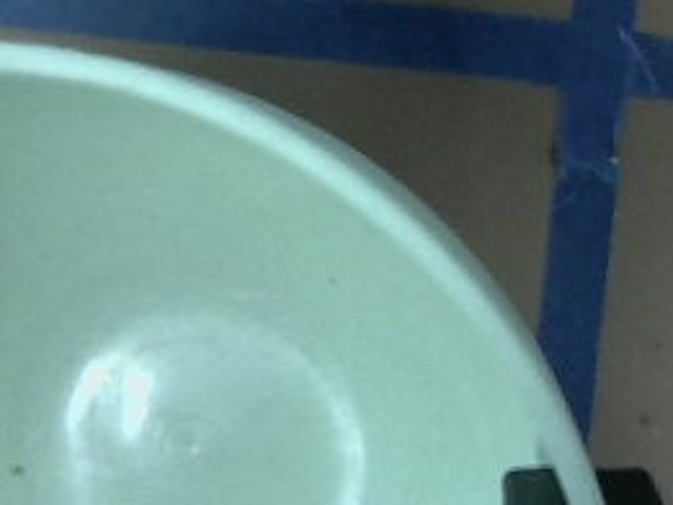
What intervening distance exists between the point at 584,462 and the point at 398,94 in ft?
0.23

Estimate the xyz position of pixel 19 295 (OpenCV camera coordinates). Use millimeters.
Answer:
(-48, 6, 193)

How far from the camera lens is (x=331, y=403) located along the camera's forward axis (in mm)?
193

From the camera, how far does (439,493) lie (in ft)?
0.61

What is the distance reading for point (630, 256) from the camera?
0.601 ft

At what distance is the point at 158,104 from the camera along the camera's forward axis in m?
0.17

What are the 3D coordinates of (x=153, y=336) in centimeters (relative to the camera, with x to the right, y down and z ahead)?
(-2.8, 1.3, 19.6)

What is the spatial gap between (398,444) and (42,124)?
0.233ft

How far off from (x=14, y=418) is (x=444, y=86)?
8.5 cm

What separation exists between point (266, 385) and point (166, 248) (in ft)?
0.09

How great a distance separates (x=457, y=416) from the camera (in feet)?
0.59

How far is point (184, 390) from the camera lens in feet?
0.65

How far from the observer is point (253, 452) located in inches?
7.80

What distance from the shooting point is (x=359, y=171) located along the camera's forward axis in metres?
0.17

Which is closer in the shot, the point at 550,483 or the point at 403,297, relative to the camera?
the point at 550,483

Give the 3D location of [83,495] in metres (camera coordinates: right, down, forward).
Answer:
(-0.039, 0.038, 0.203)

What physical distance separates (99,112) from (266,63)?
0.095ft

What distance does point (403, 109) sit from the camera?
0.18 meters

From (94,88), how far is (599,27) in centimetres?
7.4
